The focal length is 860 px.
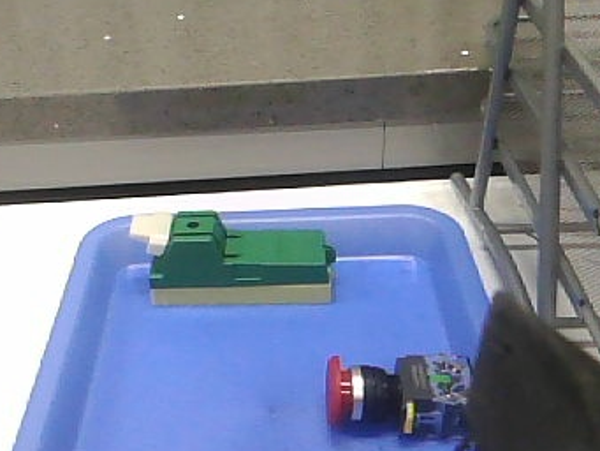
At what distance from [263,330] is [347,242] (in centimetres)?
9.6

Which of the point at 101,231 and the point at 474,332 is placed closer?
the point at 474,332

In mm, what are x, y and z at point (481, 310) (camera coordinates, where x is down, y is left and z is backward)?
(49, -105, -518)

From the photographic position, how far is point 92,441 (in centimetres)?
47.2

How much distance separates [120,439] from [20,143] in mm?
284

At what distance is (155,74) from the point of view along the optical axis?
658 mm

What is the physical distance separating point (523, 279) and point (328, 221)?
13.2cm

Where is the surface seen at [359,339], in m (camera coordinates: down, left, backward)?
(0.069, -0.036, -0.538)

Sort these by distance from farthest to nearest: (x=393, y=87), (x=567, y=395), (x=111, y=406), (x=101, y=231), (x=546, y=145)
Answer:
(x=393, y=87)
(x=101, y=231)
(x=111, y=406)
(x=546, y=145)
(x=567, y=395)

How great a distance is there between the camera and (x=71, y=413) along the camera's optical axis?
1.561ft

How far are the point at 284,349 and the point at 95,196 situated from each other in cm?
24.4

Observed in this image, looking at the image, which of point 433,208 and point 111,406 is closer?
point 111,406

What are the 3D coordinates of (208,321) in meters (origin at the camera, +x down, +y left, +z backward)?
(0.061, 0.059, -0.554)

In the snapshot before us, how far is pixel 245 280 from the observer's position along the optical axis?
1.834 feet

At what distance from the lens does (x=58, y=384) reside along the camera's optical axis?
1.556 feet

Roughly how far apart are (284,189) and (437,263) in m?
0.156

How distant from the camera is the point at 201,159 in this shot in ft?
2.227

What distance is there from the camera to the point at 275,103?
0.651 meters

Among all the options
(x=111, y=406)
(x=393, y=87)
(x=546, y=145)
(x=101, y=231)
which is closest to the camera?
(x=546, y=145)

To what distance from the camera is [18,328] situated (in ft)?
1.817

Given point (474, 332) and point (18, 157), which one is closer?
point (474, 332)

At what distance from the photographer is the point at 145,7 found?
0.786 meters

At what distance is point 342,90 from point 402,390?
0.263m
